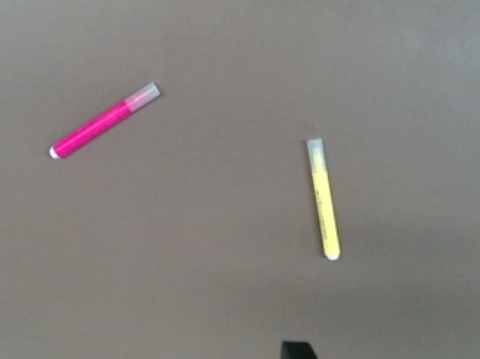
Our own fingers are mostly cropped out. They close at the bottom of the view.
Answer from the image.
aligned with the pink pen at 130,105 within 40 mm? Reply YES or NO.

NO

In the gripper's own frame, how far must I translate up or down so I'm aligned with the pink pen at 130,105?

up 51 mm

